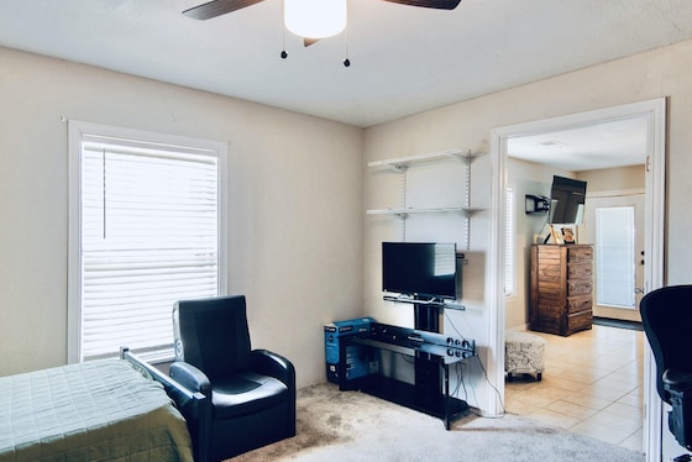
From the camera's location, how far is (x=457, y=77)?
325cm

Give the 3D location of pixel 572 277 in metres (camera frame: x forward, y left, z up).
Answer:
(6.56, -3.33, -0.68)

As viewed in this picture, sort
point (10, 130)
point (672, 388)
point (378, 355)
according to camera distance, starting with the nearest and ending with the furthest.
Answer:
point (672, 388) < point (10, 130) < point (378, 355)

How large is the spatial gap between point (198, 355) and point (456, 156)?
2576 mm

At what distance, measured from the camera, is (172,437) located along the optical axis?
1.88 m

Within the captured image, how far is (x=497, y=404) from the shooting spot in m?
3.56

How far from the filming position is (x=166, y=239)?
3.33 m

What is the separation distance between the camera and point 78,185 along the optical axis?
9.52ft

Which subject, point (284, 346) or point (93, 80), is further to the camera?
point (284, 346)

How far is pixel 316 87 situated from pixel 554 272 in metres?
4.85

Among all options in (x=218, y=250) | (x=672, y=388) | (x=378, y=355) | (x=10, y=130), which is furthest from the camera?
(x=378, y=355)

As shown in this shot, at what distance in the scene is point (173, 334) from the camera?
10.7 feet

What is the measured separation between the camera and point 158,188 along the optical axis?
3.29 meters

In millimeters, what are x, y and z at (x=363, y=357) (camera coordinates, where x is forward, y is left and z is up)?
(4338, -175, -1251)

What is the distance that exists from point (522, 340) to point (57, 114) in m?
4.37

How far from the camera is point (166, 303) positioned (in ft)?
10.9

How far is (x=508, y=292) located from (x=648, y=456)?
372 centimetres

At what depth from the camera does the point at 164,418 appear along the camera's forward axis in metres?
1.89

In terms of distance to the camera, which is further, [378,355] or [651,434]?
[378,355]

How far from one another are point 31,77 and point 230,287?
1.99 m

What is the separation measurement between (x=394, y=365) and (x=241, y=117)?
277 cm

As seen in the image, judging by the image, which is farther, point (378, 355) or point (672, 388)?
point (378, 355)

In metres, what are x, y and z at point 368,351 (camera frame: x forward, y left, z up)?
(4.38, -0.23, -1.20)
